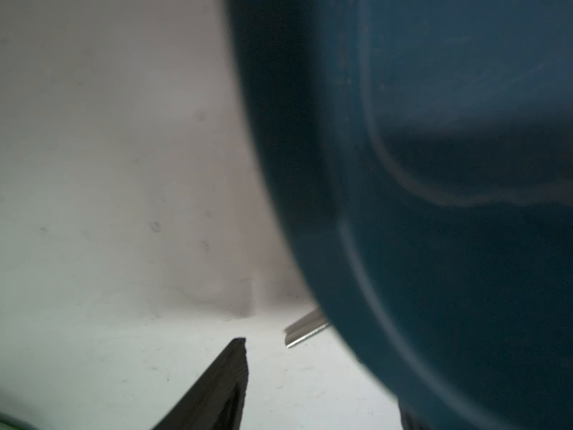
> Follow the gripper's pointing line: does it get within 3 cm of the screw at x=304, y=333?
Yes
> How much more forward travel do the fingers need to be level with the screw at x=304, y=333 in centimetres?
1.3 cm
